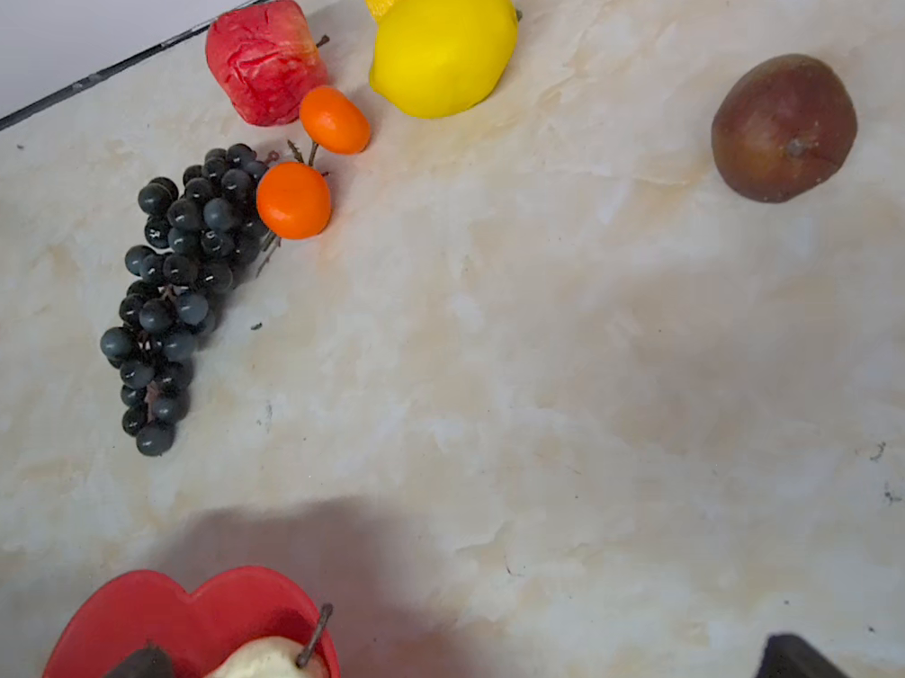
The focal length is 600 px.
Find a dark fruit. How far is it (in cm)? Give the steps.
Location: (785, 127)
Endpoints: (752, 69), (810, 188)
Size in pixels = √((810 - 752)² + (188 - 69)²) = 132 px
Real size ≈ 4.9 cm
Distance = focal length · real size / size in pixels = 600 · 4.9 / 132 = 22.3 cm
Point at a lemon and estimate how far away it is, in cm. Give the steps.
Location: (449, 30)
Endpoints: (387, 12), (499, 79)
Size in pixels = √((499 - 387)² + (79 - 12)²) = 131 px
Real size ≈ 7.0 cm
Distance = focal length · real size / size in pixels = 600 · 7.0 / 131 = 32.1 cm
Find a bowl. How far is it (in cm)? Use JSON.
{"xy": [246, 603], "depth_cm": 24.5}
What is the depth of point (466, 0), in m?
0.315
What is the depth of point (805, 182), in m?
0.238
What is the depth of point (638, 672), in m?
0.219
